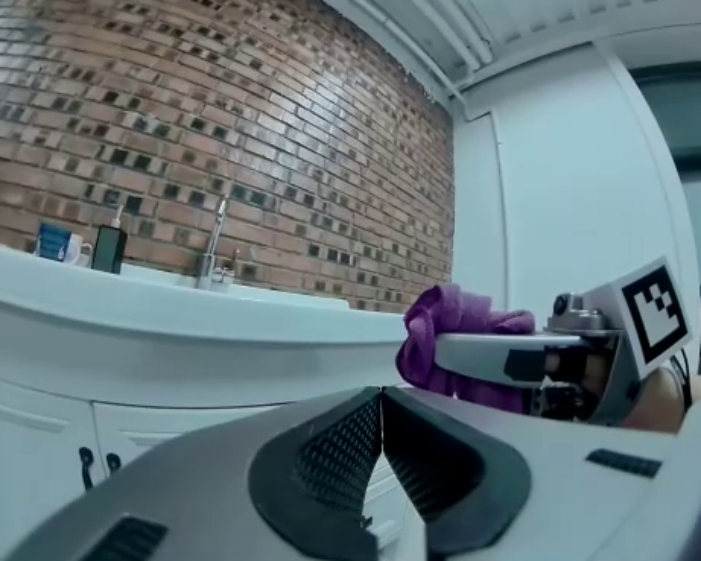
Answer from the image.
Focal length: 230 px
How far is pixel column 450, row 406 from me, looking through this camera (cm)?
The depth is 7.8 cm.
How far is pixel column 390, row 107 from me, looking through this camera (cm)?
The depth is 111.2 cm.
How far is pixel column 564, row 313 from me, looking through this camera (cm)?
The depth is 14.4 cm.
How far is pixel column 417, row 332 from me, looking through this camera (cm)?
The depth is 15.4 cm.
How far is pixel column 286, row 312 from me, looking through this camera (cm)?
The depth is 26.8 cm.
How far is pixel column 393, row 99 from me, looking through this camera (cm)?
The depth is 113.2 cm.
